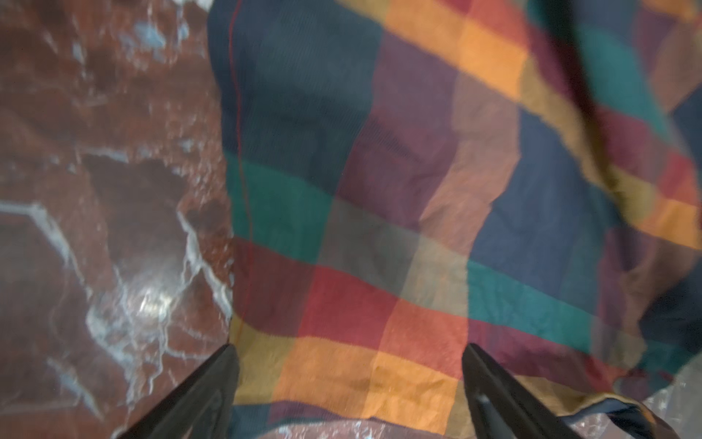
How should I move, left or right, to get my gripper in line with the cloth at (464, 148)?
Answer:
Right
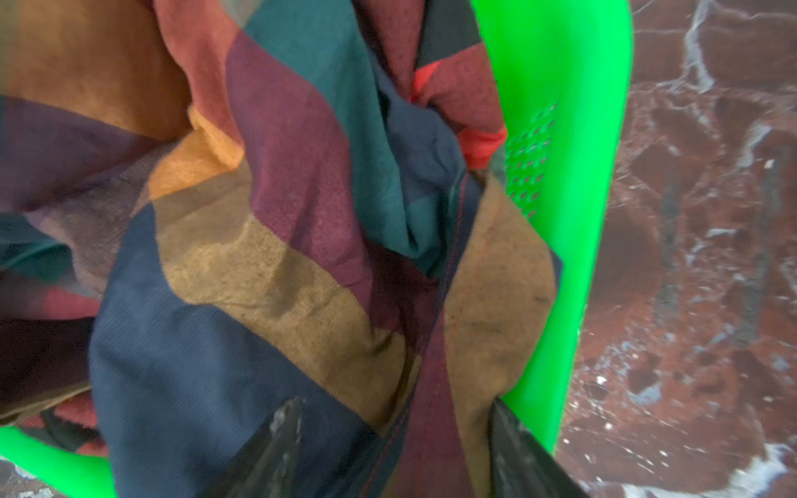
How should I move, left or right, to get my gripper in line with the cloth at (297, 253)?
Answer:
Left
